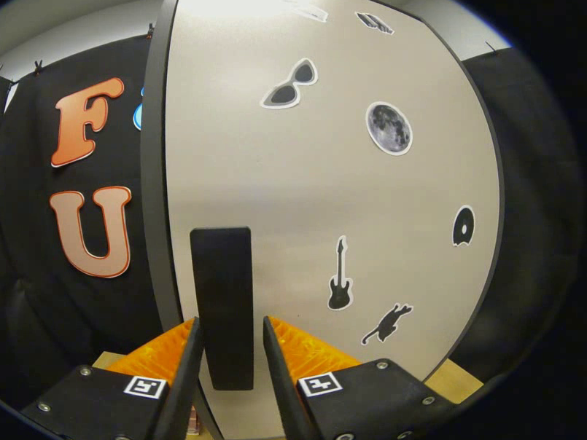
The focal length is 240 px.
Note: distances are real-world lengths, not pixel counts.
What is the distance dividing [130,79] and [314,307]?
2.641ft

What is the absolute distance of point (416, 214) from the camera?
190 millimetres

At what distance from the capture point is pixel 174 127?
131mm

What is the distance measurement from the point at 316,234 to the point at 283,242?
25 mm

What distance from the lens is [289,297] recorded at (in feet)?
0.556

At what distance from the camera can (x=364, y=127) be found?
0.168 meters

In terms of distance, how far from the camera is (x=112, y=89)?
0.445m

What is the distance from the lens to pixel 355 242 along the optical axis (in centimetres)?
17.8

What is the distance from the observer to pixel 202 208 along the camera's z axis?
0.143 metres

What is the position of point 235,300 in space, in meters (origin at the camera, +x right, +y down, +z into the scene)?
(-0.030, 0.052, 0.121)

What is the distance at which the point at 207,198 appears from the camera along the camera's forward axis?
0.471 ft

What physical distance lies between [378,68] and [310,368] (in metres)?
0.255

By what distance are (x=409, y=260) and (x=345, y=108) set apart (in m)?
0.155

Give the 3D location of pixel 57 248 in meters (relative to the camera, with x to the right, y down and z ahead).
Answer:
(-0.749, 0.122, 0.460)

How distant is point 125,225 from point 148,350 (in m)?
0.589

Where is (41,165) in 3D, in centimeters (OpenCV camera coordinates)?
(-79.3, -20.4, 39.5)

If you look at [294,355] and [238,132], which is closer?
[294,355]

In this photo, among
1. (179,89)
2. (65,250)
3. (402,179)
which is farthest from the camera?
(65,250)

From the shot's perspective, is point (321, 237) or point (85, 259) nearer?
point (321, 237)

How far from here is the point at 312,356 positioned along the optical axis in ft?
0.303

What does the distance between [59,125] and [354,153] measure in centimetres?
85.2

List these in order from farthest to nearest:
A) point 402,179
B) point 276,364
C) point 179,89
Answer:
1. point 402,179
2. point 179,89
3. point 276,364
